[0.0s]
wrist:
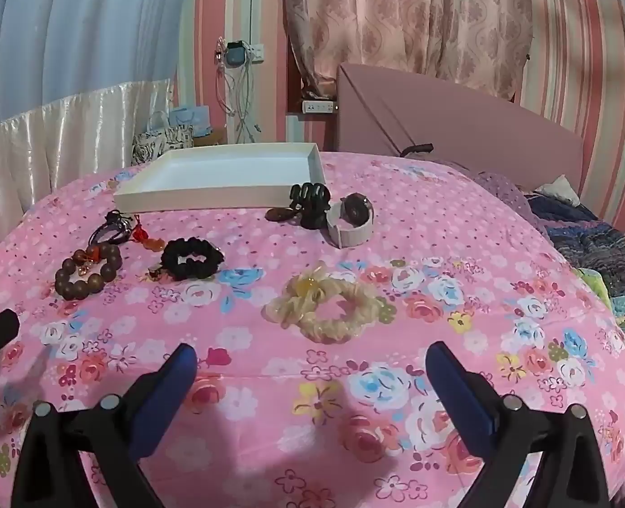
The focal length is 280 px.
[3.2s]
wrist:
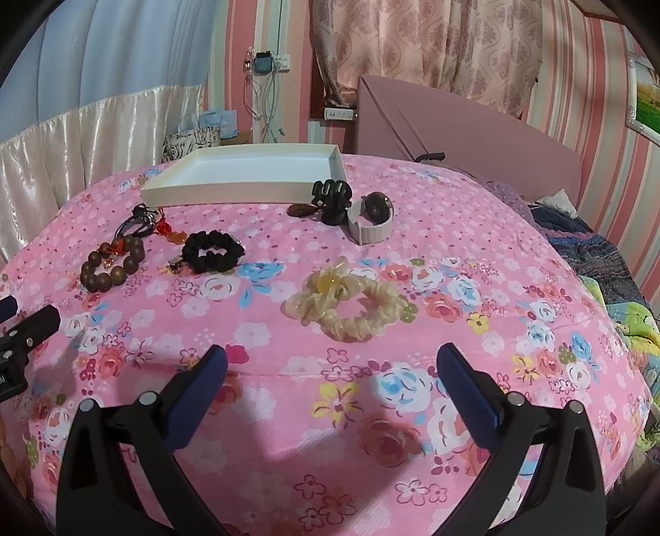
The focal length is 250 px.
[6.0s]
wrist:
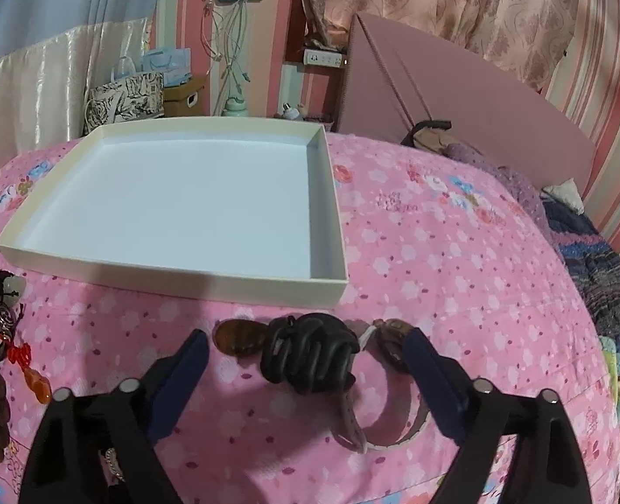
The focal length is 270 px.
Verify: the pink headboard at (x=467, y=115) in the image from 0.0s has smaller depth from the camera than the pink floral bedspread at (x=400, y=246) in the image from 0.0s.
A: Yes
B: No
B
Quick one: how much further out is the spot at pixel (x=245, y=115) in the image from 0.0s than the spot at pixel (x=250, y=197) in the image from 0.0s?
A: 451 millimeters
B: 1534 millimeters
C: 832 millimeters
C
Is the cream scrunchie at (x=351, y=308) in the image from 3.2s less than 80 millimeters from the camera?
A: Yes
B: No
B
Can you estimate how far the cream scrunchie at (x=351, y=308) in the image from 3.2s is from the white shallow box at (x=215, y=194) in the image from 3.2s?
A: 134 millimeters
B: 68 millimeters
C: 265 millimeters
C
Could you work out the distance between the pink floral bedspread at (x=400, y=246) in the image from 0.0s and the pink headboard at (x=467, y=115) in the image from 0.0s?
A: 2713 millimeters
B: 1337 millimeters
B
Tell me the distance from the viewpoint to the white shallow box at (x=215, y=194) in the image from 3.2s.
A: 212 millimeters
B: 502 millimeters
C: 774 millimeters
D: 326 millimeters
D
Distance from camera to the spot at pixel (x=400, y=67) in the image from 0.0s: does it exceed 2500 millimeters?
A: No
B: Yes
A
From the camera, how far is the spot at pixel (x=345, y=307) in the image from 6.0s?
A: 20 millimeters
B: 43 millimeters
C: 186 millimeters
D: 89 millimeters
C
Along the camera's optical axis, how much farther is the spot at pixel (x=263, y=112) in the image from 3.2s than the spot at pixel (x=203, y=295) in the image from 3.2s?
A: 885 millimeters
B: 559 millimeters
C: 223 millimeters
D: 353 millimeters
A
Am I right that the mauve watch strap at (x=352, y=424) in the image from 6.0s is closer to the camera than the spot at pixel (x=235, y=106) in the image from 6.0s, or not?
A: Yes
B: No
A
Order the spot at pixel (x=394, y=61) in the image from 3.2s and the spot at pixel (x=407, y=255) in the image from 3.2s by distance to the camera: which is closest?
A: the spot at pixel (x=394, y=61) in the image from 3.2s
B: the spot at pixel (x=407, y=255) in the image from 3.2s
B
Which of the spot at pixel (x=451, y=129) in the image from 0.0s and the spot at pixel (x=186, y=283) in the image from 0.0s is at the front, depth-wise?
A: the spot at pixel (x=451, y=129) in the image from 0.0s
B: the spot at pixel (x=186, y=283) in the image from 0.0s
B
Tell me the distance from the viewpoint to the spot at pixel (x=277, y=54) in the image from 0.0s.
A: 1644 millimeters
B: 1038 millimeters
B
